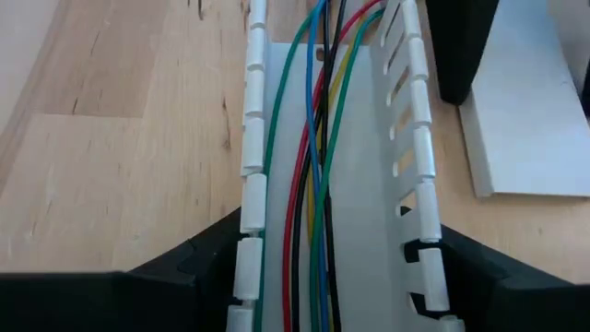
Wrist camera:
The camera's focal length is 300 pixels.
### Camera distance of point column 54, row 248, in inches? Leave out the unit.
4

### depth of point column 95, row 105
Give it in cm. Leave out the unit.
12

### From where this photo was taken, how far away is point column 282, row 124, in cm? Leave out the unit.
13

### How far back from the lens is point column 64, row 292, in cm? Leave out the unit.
3

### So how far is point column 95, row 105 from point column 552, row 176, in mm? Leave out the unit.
188

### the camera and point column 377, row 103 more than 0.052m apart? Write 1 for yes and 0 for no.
1

